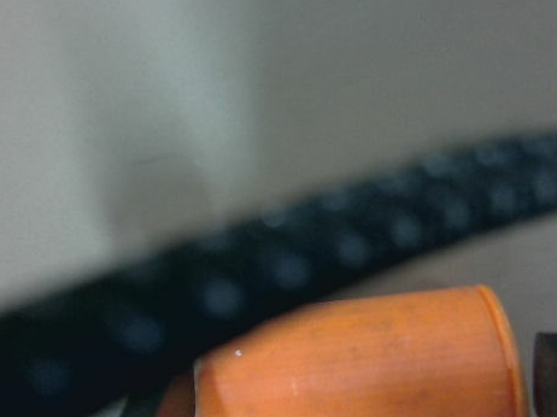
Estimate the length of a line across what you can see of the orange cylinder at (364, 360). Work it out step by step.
Actual size: about 8.0 cm
Endpoints: (203, 360), (517, 360)
Size in pixels = 517 - 203 = 314 px
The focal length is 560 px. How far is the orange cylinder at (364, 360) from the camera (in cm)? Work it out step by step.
Distance from the camera = focal length * actual size / size in pixels = 560 * 8.0 / 314 = 14.3 cm
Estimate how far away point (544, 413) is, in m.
0.138
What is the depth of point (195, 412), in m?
0.144
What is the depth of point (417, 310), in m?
0.148
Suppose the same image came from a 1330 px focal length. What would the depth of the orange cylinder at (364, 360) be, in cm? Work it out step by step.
Distance from the camera = focal length * actual size / size in pixels = 1330 * 8.0 / 314 = 33.9 cm
